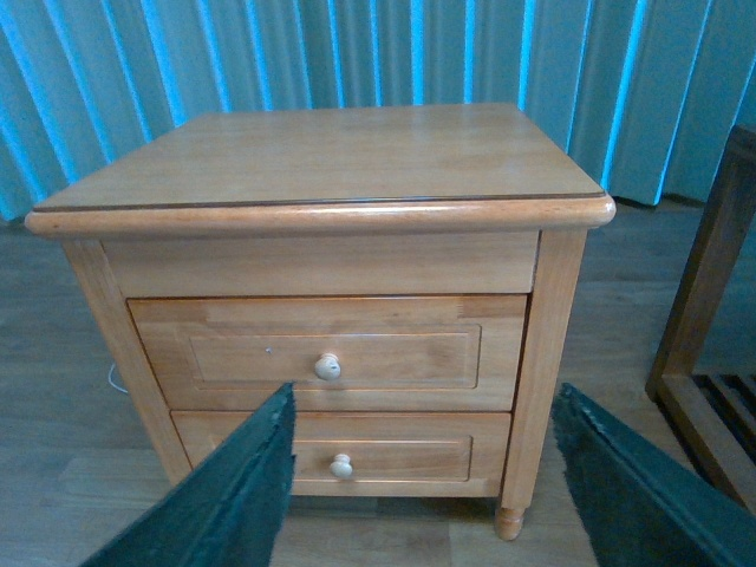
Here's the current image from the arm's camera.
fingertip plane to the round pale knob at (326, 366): 0.27 m
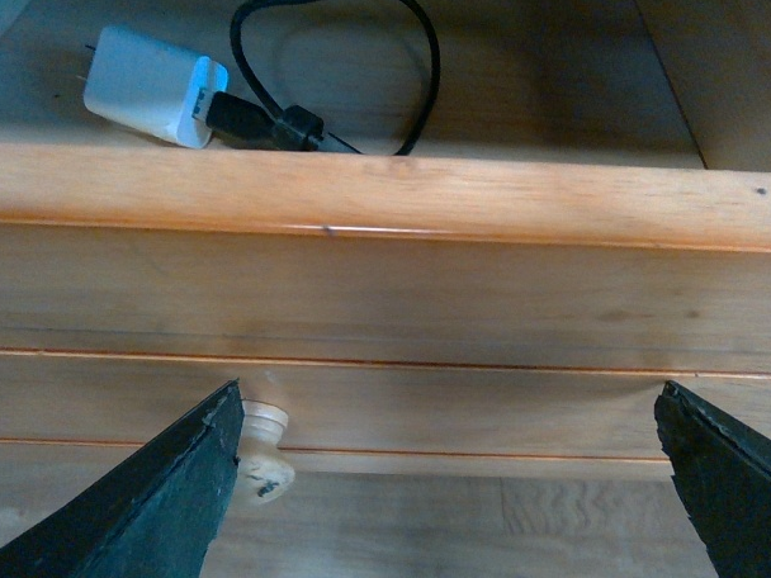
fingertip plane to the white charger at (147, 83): 0.14 m
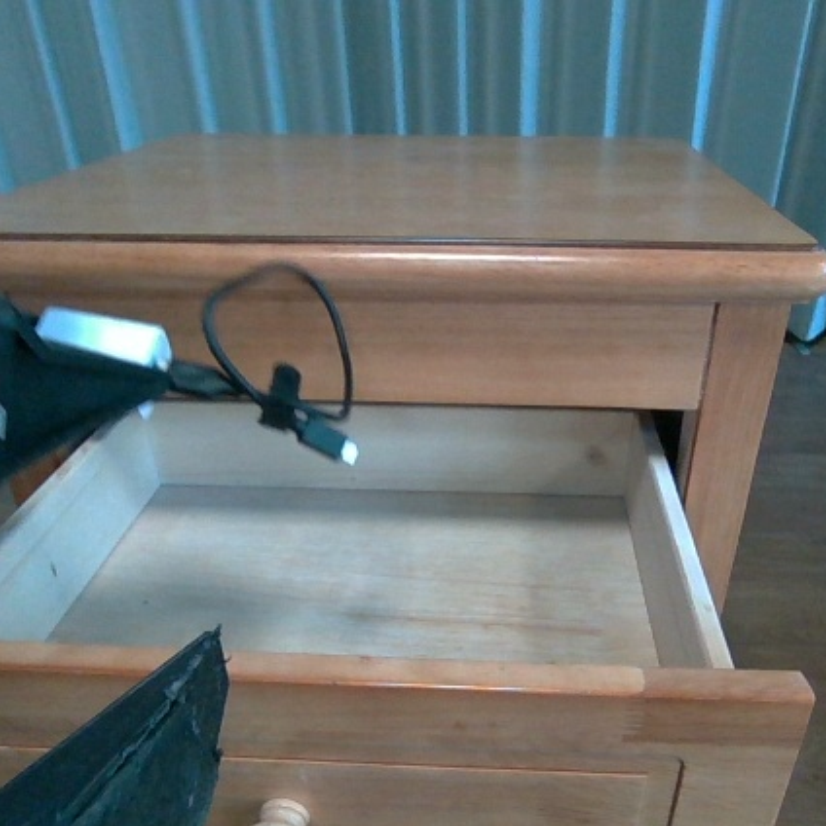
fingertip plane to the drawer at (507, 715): 0.11 m
